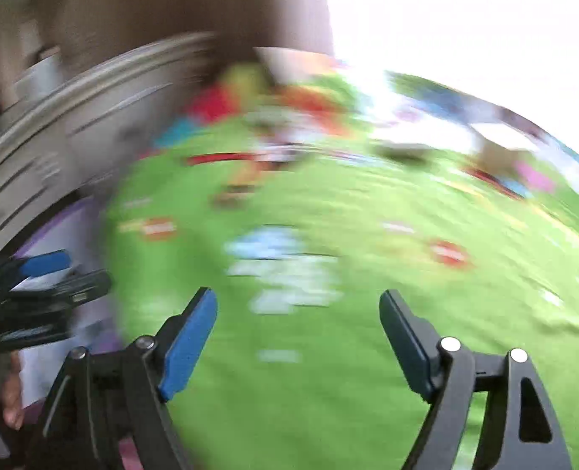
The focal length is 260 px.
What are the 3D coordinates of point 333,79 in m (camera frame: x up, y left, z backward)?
(0.290, -0.081, -0.416)

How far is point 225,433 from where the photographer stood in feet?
0.425

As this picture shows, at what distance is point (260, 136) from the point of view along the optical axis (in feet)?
1.184

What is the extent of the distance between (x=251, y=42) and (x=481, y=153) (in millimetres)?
445

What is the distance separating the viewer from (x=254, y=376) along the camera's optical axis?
0.520ft

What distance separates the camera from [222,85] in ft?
1.080

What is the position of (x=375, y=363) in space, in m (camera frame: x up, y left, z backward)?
(-0.089, -0.058, -0.155)

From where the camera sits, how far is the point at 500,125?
0.332 metres

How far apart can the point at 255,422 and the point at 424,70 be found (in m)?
0.643

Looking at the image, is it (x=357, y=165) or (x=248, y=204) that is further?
(x=357, y=165)

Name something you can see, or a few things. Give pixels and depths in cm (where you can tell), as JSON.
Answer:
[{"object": "glaring window", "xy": [464, 13]}, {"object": "green cartoon-print blanket", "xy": [355, 331], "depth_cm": 17.4}]

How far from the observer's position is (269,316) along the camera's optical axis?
19.0 cm

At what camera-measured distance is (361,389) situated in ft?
0.472

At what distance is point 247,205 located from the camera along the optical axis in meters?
0.283

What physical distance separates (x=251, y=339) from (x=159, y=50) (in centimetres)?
51.5

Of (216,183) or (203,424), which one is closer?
(203,424)

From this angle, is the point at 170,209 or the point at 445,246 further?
the point at 170,209

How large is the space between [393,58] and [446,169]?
1.165ft
